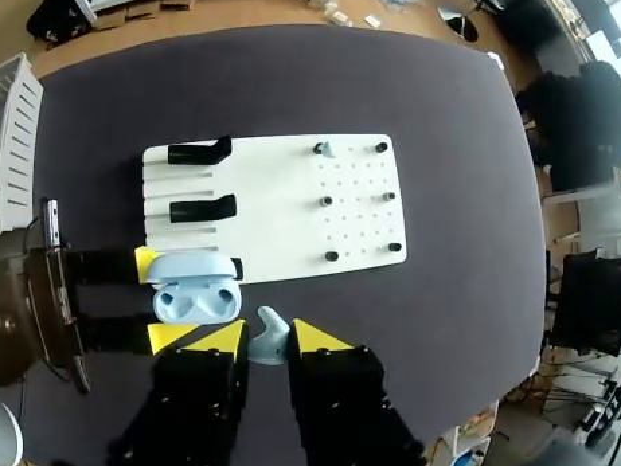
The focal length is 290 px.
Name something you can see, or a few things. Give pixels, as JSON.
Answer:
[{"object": "earbud", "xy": [269, 335]}]

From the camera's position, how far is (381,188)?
33.4cm

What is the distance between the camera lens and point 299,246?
0.307 meters

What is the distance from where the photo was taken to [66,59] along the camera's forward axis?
0.829 m

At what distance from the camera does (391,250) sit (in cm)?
33.0

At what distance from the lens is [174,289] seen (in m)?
0.134

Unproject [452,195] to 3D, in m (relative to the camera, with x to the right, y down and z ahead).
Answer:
(0.204, -0.051, 0.369)

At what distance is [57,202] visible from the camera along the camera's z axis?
9.67 inches

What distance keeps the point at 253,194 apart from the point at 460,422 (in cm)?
51.8

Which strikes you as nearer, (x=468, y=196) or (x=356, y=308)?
(x=356, y=308)

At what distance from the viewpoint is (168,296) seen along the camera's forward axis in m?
0.135

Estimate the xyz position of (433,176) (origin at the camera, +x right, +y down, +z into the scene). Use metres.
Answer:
(0.171, -0.075, 0.362)

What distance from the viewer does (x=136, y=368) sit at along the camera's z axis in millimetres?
264

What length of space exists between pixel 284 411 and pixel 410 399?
18.5 centimetres

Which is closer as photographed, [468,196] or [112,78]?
[112,78]

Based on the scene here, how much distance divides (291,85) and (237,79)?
2.65 inches

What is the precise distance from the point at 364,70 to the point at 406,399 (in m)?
0.469

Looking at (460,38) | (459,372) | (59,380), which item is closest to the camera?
(59,380)
